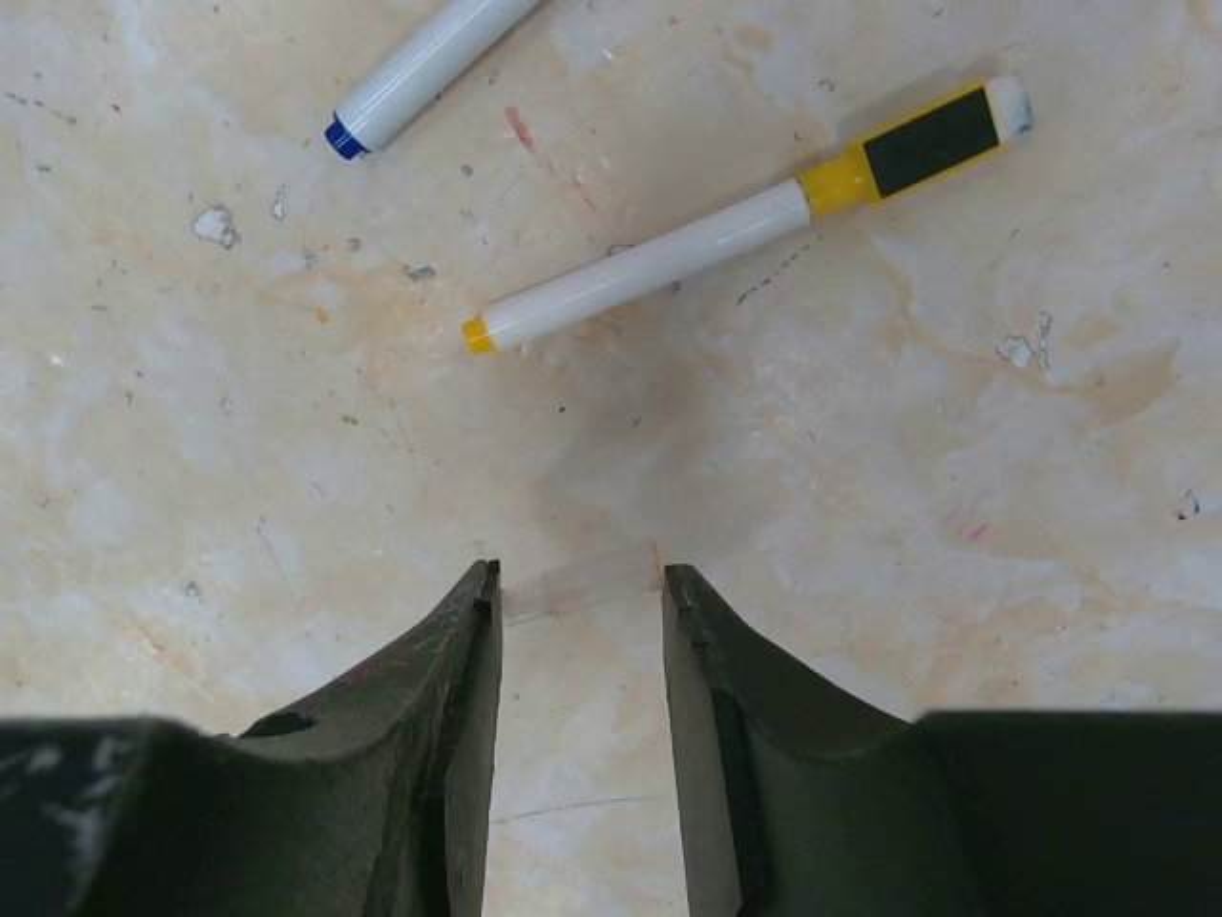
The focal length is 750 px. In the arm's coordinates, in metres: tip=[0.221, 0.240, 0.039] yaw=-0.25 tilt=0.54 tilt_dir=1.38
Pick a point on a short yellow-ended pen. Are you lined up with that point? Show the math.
Short yellow-ended pen: at (969, 125)
Spot straight below the gripper: (597, 512)
Offset right in the picture ≈ 0.067 m
Offset up in the picture ≈ 0.083 m
Picture right, in the arm's axes = (cos(yaw), sin(yaw)) = (cos(-0.25), sin(-0.25)) = (0.969, -0.247)
Picture up, in the arm's axes = (-sin(yaw), cos(yaw)) = (0.247, 0.969)
Move = offset right * picture right + offset up * picture up = 0.067 * (0.969, -0.247) + 0.083 * (0.247, 0.969) = (0.085, 0.064) m
New position = tip + move = (0.221, 0.240) + (0.085, 0.064) = (0.306, 0.304) m
Distance to move = sqrt(0.085^2 + 0.064^2) = 0.106 m
Lined up (within 0.02 m)? 0.106 >= 0.02, so no
